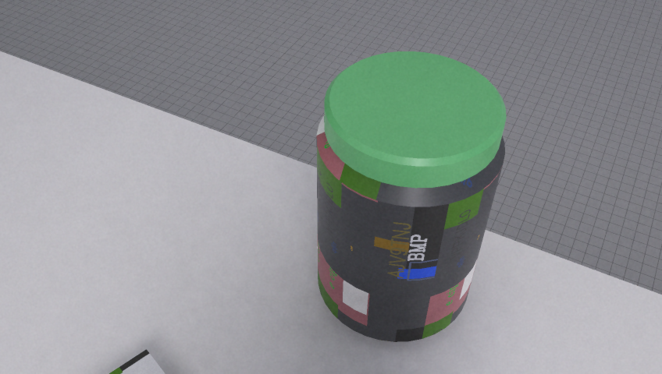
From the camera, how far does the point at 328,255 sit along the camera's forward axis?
299 millimetres

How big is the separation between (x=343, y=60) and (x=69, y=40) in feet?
2.23

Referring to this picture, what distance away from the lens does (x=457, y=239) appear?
269 millimetres

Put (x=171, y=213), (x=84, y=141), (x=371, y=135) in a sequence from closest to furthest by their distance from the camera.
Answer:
(x=371, y=135) → (x=171, y=213) → (x=84, y=141)

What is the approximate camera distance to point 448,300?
11.88 inches

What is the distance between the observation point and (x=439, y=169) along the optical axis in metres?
0.24

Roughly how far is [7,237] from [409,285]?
228mm

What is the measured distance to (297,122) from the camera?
1.43 meters

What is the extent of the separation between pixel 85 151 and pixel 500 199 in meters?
0.99

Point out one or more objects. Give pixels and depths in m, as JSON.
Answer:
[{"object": "jar", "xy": [404, 191], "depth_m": 0.248}]

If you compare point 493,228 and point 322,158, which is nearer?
point 322,158

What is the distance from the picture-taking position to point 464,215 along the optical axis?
0.26 metres

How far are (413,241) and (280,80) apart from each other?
1310 mm

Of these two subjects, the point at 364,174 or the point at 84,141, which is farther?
the point at 84,141

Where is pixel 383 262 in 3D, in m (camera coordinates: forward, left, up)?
(0.274, -0.022, -0.031)

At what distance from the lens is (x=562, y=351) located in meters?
0.32

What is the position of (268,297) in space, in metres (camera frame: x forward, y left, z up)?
(0.339, 0.032, -0.056)

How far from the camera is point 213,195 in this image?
389 millimetres
